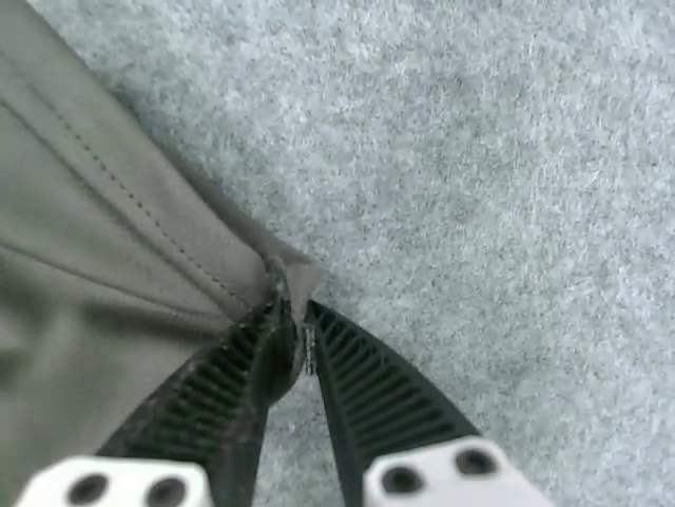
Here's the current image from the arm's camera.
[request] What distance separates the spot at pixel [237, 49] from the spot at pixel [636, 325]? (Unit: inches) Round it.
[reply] About 7 inches.
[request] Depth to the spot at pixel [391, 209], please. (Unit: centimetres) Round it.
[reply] 15 centimetres.
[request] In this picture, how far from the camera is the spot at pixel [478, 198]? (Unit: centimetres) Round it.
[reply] Somewhere near 15 centimetres.
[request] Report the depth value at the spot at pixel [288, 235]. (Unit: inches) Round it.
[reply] Maybe 5 inches.
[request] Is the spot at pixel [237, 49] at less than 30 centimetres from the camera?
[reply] yes
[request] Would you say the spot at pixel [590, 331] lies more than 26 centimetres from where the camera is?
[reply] no
